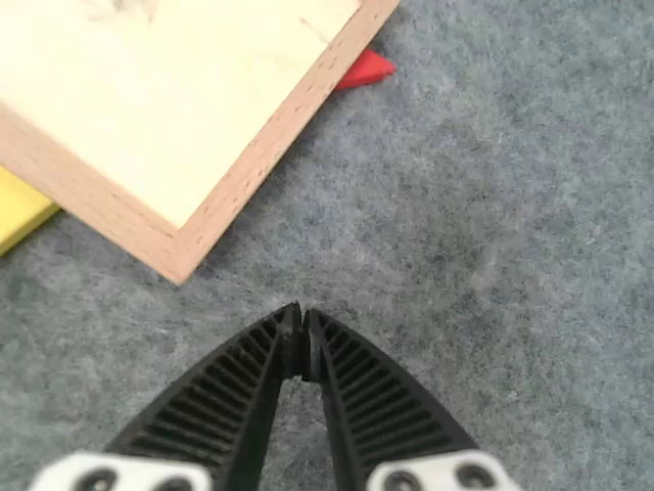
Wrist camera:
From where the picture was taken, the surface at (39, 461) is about 4.7 inches away.
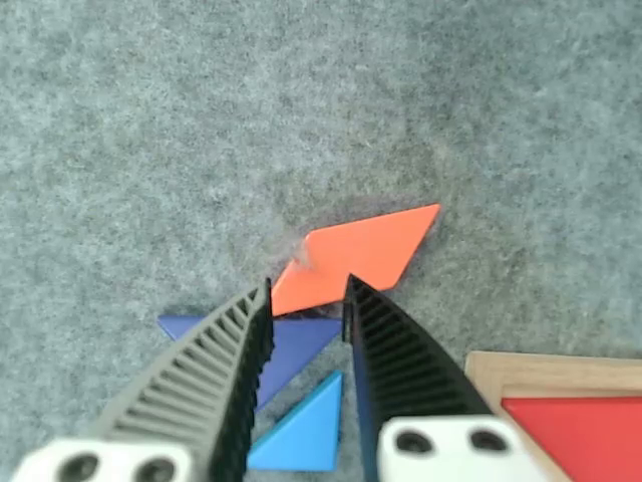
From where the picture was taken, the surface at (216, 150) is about 6.3 inches away.
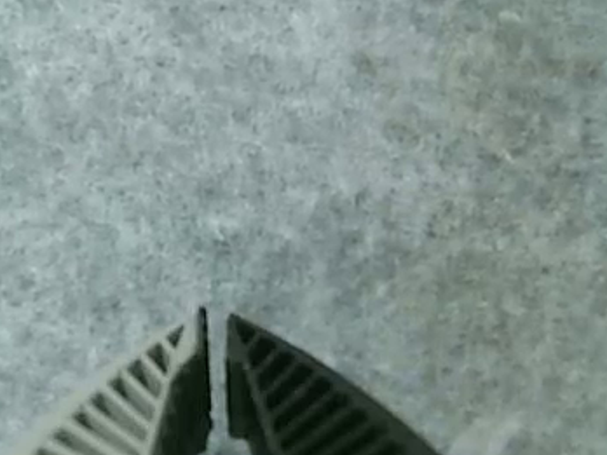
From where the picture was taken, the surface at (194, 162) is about 5.8 inches away.
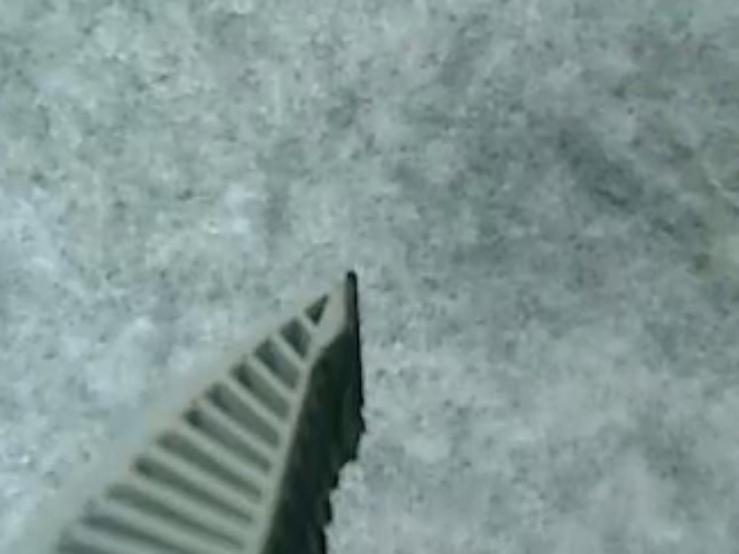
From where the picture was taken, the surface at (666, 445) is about 6.3 inches away.
